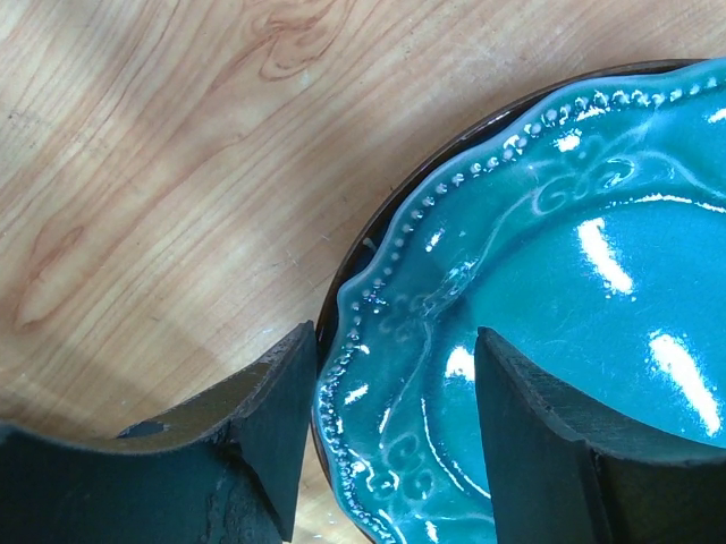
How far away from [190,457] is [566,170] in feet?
0.390

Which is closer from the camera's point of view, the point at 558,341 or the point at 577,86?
the point at 577,86

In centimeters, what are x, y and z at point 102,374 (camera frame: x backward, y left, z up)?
(-19.1, 9.7, -3.9)

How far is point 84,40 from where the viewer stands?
0.491ft

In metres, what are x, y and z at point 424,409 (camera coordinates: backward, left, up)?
(-0.161, -0.021, -0.046)

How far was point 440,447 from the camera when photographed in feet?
0.548

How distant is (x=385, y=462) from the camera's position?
16.3 cm

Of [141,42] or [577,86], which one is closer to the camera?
[577,86]

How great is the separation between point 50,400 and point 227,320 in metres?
0.078

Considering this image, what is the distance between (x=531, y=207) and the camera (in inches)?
5.42

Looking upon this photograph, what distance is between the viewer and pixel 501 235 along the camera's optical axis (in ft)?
0.463

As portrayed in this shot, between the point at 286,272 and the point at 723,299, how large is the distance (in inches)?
5.81

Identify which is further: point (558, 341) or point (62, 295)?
point (62, 295)

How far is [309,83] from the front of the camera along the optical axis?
15.2 centimetres

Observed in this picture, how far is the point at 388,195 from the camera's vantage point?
0.161 m

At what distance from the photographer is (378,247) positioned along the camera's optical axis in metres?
0.139

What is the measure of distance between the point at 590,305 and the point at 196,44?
146 mm

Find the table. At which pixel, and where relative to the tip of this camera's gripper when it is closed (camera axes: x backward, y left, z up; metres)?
(118, 170), offset (-0.014, 0.089, 0.051)
